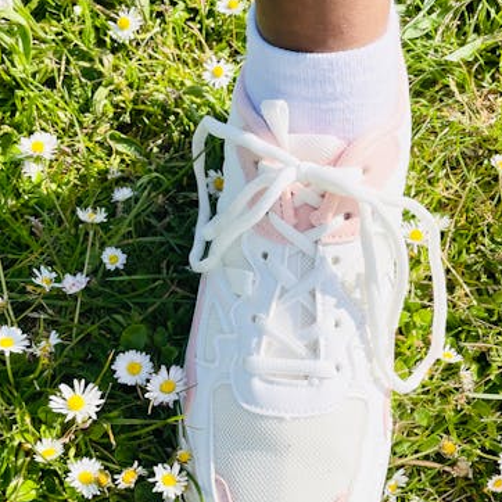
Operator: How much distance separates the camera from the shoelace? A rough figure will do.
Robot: Around 66 centimetres
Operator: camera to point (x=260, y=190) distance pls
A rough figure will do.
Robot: Around 66 centimetres
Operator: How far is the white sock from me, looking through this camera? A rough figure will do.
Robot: Around 63 centimetres
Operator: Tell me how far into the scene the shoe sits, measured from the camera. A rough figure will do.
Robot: Around 67 centimetres
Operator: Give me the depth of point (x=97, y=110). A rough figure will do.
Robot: Around 80 centimetres
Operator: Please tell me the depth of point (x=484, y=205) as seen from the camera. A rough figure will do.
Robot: Around 79 centimetres
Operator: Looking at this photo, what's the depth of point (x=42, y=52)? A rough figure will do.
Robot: Around 81 centimetres
